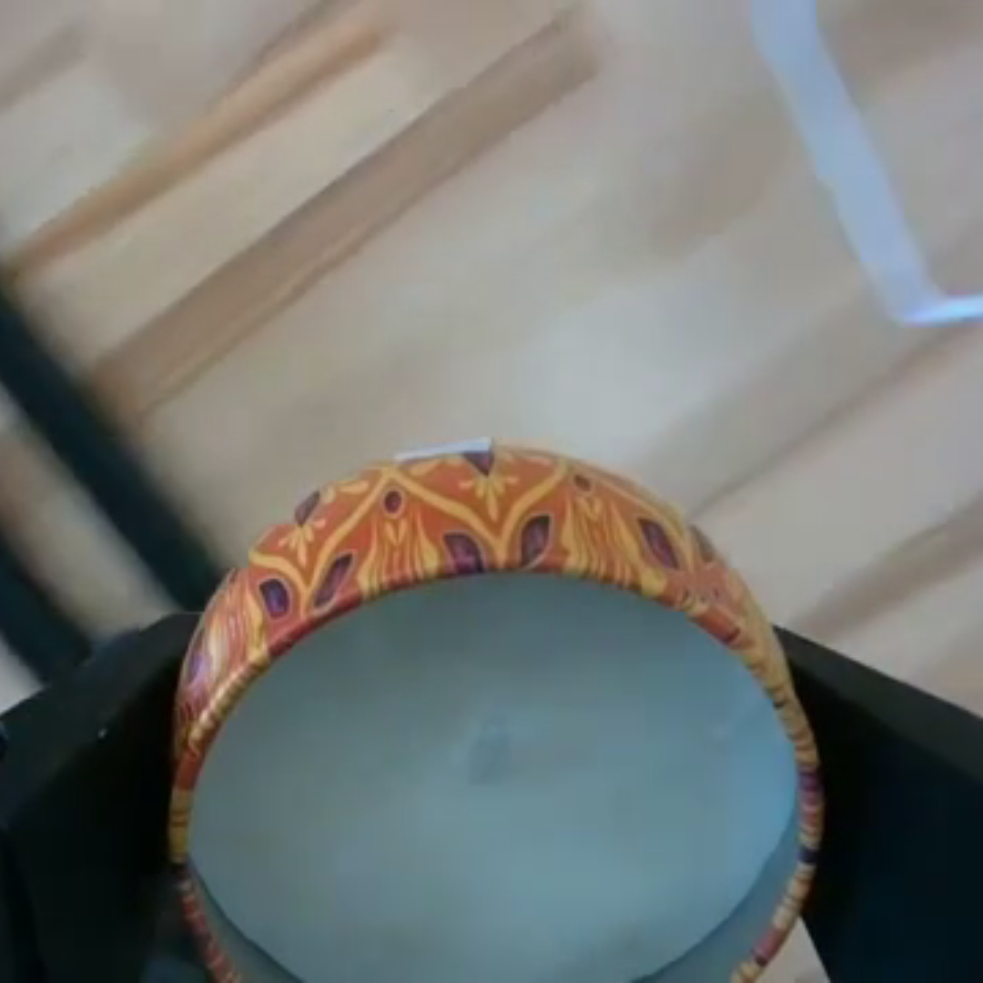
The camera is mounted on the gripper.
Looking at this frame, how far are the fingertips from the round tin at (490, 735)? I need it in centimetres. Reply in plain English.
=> I'd put it at 2.2 cm.
